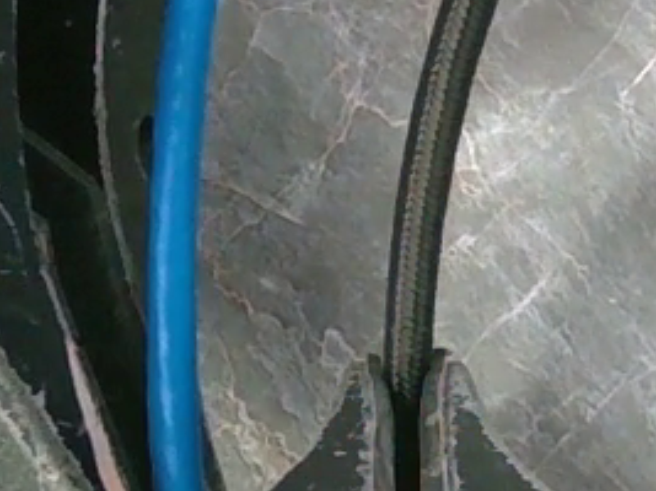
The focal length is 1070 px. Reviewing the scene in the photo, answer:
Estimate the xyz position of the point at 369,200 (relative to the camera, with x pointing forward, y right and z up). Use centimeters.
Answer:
(19.2, 0.8, 0.8)

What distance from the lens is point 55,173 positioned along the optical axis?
0.14m

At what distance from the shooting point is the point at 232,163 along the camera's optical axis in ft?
0.66

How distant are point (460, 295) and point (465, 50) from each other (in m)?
0.07

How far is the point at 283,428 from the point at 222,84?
65mm

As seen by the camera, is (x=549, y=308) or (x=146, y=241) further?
(x=549, y=308)

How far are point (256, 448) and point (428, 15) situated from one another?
84 mm

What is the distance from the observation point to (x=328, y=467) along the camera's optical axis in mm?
102

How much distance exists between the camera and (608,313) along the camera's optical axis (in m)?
0.18

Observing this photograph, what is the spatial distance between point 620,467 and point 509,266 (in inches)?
1.54

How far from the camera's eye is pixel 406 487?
3.80 inches

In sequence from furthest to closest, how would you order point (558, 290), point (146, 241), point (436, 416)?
point (558, 290), point (146, 241), point (436, 416)

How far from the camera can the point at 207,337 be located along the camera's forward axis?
197mm

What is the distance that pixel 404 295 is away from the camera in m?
0.13

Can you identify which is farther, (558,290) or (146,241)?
(558,290)

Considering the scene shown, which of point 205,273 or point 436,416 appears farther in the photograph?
point 205,273

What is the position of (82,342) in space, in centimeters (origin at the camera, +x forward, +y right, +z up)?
(14.0, -3.1, -1.3)

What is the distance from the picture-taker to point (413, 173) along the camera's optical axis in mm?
128

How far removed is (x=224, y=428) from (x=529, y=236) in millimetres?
65

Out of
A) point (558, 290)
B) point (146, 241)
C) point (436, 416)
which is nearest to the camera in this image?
point (436, 416)

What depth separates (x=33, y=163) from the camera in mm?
137

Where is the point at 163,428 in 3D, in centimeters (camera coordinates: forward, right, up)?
(13.4, -2.0, -2.3)

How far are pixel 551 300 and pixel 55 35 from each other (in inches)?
3.66
